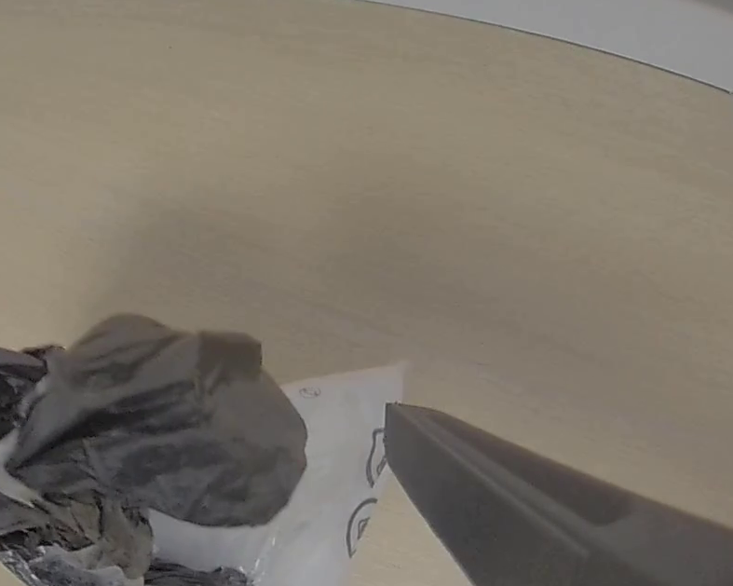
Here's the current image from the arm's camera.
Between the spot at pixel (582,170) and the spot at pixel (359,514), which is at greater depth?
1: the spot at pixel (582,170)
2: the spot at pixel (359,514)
1
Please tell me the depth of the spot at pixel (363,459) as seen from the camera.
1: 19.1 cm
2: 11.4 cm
1
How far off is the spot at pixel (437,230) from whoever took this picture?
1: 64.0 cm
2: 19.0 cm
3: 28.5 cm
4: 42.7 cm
3
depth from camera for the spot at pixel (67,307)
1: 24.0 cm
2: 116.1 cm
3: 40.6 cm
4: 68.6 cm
1
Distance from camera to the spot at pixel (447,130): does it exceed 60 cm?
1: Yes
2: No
2
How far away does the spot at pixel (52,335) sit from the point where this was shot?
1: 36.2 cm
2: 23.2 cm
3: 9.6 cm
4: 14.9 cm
2
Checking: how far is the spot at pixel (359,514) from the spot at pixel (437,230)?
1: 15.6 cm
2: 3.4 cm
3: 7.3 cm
1
